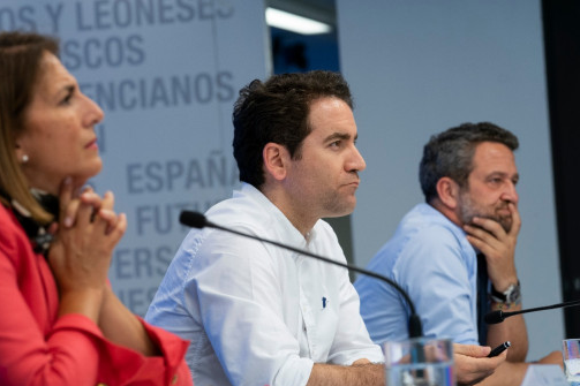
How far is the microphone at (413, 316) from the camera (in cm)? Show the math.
Opposite edges: (185, 209), (422, 327)
Real size across the line of sight ≈ 43.5 cm
Size in pixels = √((422 - 185)² + (327 - 209)²) = 265 px
Focal length ≈ 1910 px
Depth = focal length · real size / size in pixels = 1910 · 43.5 / 265 = 313.5 cm
